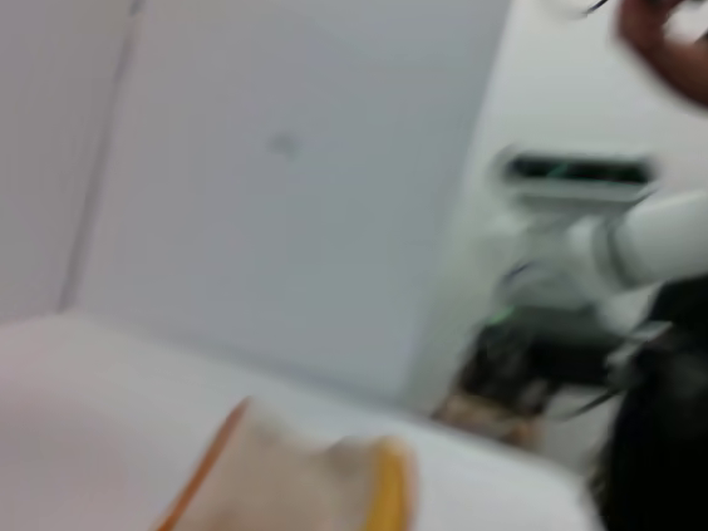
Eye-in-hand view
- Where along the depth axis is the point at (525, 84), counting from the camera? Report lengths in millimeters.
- 2306 mm from the camera.
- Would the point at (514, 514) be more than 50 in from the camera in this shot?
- No.
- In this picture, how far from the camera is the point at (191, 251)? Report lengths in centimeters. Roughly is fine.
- Around 90 cm.
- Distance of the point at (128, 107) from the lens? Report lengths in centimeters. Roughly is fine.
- I'd estimate 90 cm.
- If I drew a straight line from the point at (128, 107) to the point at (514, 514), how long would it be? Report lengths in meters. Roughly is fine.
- Looks like 0.61 m.
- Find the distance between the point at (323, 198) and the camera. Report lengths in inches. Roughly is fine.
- That's 35 in.
